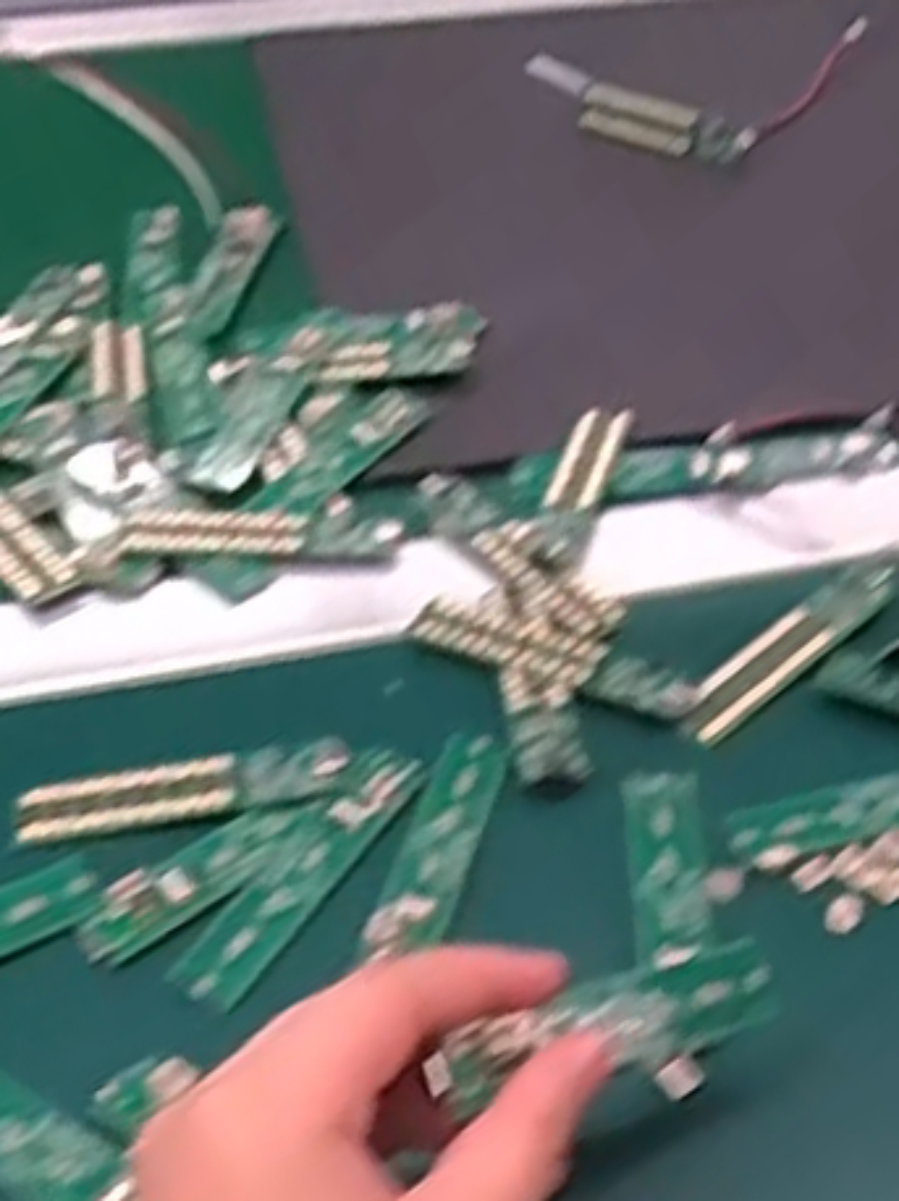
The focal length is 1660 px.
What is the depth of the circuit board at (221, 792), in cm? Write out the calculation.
Endpoints: (12, 818), (385, 755)
True size: about 9.9 cm
Size in pixels = sqrt((385 - 12)^2 + (818 - 755)^2) = 378 px
Distance = focal length * true size / size in pixels = 1660 * 9.9 / 378 = 43.5 cm
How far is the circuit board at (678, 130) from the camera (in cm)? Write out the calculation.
Endpoints: (581, 103), (749, 151)
True size: about 7.4 cm
Size in pixels = sqrt((749 - 581)^2 + (151 - 103)^2) = 175 px
Distance = focal length * true size / size in pixels = 1660 * 7.4 / 175 = 70.2 cm
